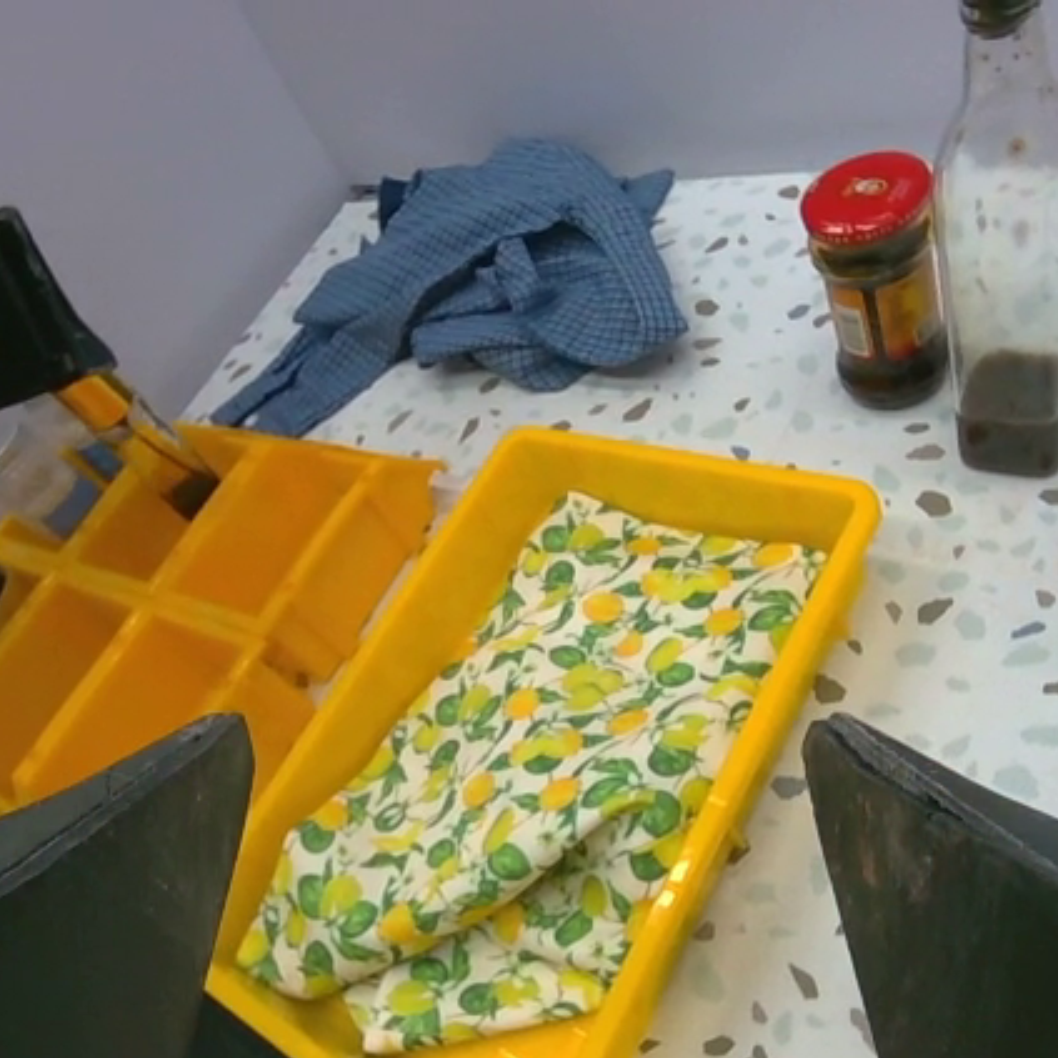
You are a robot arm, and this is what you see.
object length the lemon cloth ... 0.331 metres
depth of the red-lidded jar ... 0.496 metres
dist the red-lidded jar at (x=871, y=206) to the lemon cloth at (x=471, y=889) ... 0.394 metres
the lemon cloth z distance from camera ... 0.465 metres
